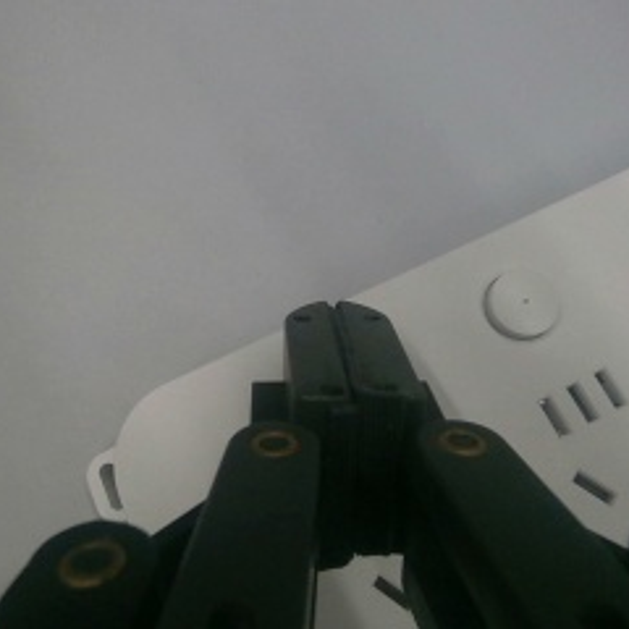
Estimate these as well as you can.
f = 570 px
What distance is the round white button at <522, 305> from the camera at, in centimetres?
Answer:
11.9 cm
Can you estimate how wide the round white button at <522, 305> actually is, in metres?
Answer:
0.015 m
